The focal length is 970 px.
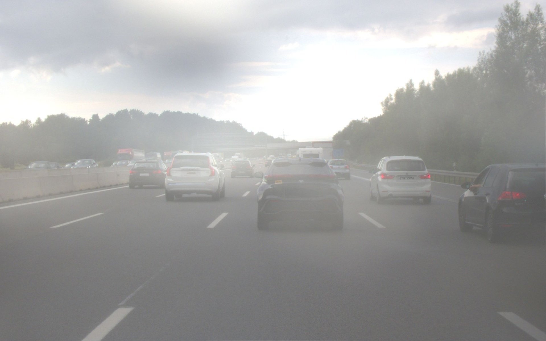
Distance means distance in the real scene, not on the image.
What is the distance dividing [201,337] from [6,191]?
2721cm

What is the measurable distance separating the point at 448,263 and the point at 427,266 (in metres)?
0.53

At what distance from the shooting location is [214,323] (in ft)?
28.8

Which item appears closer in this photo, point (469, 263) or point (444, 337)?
point (444, 337)

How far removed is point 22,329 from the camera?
27.8ft

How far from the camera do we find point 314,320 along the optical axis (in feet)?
29.8

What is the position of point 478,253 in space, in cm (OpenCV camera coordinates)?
(343, 142, 1609)

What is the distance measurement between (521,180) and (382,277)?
15.8 ft

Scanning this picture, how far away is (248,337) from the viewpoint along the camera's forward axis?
8241 mm

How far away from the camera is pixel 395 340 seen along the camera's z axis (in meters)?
8.10

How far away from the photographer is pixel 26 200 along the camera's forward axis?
106ft

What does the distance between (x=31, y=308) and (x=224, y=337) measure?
8.51 ft

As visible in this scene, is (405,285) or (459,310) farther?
(405,285)

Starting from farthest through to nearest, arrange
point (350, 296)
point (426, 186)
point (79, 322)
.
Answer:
point (426, 186), point (350, 296), point (79, 322)

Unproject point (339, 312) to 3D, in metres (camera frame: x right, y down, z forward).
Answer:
(0.66, 1.40, 9.43)

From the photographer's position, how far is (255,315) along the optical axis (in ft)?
29.9

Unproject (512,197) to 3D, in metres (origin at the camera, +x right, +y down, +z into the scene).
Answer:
(3.98, 0.50, 16.08)

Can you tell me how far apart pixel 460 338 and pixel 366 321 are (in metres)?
1.04

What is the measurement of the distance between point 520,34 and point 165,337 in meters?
48.0

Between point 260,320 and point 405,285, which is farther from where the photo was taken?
point 405,285

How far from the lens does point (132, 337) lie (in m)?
8.21

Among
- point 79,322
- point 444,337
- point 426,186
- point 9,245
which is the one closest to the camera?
point 444,337

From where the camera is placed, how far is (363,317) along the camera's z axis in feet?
30.0
